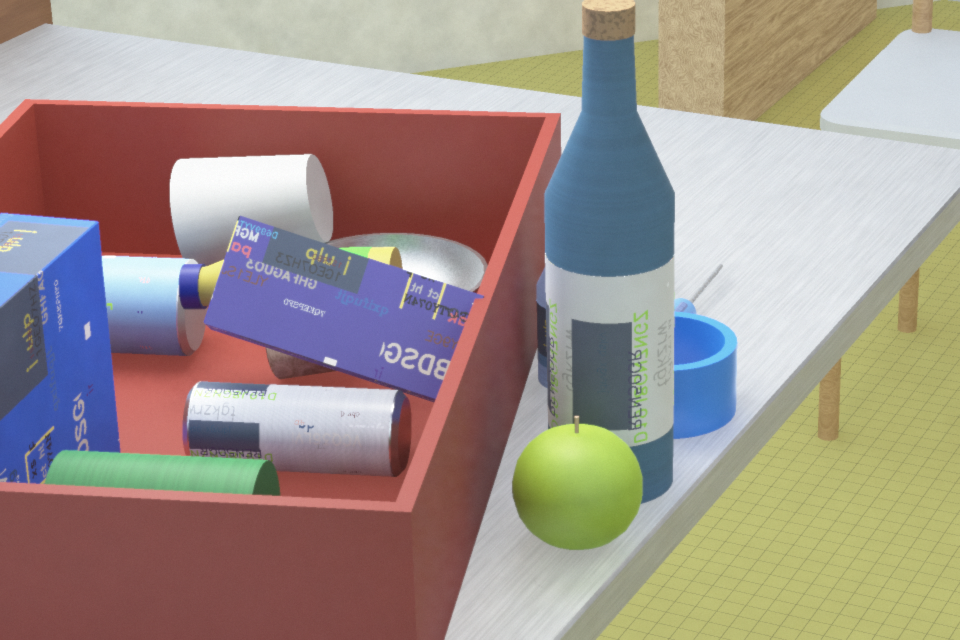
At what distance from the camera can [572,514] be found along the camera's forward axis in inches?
54.55

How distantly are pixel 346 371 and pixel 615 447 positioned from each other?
0.186 meters

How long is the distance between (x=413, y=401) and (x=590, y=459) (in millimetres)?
240

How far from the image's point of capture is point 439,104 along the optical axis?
7.060 ft

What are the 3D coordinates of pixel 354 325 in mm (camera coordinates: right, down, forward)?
(-74, 3, 1454)

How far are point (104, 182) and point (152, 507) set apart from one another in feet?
2.062

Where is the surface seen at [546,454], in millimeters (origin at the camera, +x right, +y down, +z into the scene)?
(38, 76, 1395)

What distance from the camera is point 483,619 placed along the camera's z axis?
1.355m

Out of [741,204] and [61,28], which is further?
[61,28]

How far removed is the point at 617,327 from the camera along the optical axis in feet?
4.662

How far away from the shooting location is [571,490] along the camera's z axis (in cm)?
138.3

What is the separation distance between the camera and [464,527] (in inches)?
54.79

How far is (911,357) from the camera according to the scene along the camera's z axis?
3.546 m

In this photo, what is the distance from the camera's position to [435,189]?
1.789m

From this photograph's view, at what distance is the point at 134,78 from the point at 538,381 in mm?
751

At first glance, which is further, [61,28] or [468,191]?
[61,28]

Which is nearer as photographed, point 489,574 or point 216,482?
point 216,482

